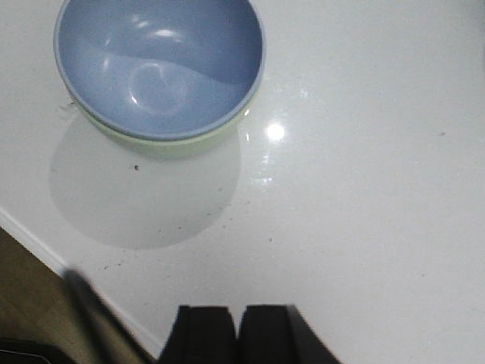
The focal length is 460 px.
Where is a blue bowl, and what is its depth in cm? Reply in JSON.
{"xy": [159, 70], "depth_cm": 36.0}
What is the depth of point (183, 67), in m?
0.360
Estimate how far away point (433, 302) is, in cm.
32.4
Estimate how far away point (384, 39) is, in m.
0.411
